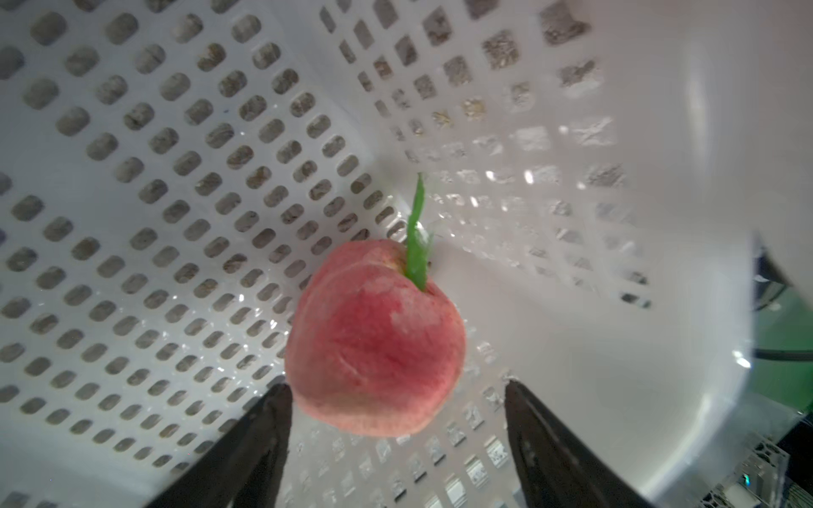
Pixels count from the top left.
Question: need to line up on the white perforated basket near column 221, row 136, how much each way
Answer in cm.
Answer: Before approaching the white perforated basket near column 221, row 136, the arm must first move 7 cm left and 7 cm up.

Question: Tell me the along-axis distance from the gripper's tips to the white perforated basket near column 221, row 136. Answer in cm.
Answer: Along the tool axis, the white perforated basket near column 221, row 136 sits beyond the tool tip by 5 cm.

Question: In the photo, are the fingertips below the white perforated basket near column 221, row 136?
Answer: Yes.

